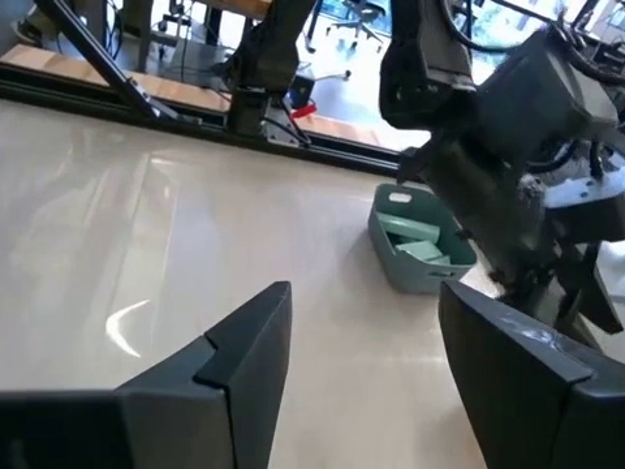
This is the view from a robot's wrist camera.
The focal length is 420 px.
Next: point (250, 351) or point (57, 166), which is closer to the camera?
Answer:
point (250, 351)
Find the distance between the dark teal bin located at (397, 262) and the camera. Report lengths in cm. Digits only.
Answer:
48.1
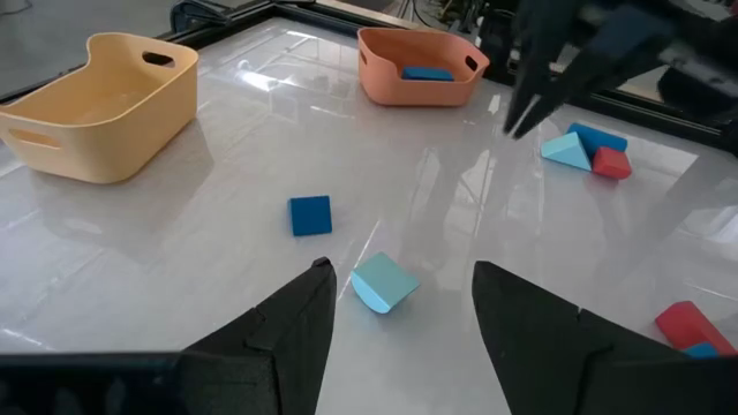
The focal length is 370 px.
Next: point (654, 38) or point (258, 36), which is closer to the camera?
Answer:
point (654, 38)
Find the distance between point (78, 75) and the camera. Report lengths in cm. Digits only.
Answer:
33.9
